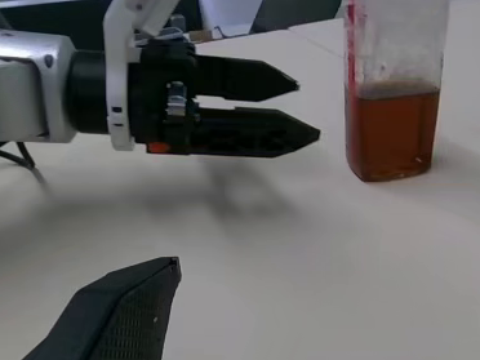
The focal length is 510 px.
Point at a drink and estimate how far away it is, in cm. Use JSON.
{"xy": [391, 115], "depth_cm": 33.6}
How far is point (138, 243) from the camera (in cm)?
31.9
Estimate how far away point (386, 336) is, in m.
0.24
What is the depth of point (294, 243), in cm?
31.1
